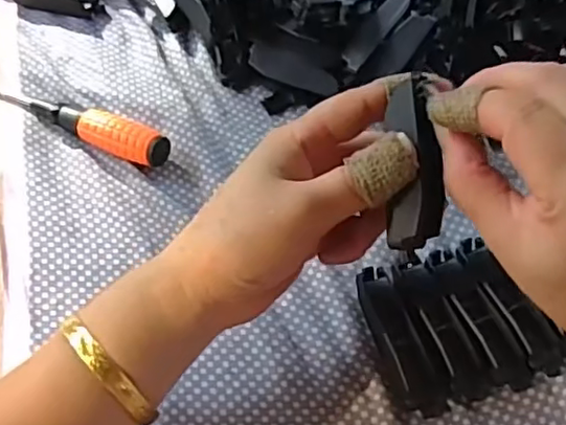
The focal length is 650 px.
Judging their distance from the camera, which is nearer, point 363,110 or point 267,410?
point 363,110

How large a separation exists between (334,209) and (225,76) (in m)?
0.196

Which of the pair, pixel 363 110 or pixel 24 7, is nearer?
pixel 363 110

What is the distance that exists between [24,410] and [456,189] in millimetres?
185

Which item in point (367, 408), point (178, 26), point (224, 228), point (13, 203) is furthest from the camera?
point (178, 26)

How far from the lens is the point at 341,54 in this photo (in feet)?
1.289

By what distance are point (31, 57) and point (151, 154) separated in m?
0.129

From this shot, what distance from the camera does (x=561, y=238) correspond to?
21.4cm

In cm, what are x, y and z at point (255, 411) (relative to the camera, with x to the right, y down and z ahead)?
(-1.3, 9.4, 30.8)

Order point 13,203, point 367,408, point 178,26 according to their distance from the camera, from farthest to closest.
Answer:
point 178,26, point 13,203, point 367,408

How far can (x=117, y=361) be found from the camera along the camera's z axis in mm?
252

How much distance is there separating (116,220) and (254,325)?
104 millimetres

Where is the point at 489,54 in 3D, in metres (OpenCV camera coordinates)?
(0.126, -0.096, 0.393)

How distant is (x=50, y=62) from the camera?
0.429m

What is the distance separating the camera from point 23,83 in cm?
42.2

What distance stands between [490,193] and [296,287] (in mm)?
129

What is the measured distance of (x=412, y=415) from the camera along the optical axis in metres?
0.304

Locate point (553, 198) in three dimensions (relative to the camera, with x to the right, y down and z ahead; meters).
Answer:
(0.088, -0.005, 0.210)

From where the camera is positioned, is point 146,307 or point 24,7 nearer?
point 146,307

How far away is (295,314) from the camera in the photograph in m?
0.332

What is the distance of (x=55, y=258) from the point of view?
0.357 meters

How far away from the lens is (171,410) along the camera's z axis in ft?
1.017

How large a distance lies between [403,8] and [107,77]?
0.630 ft
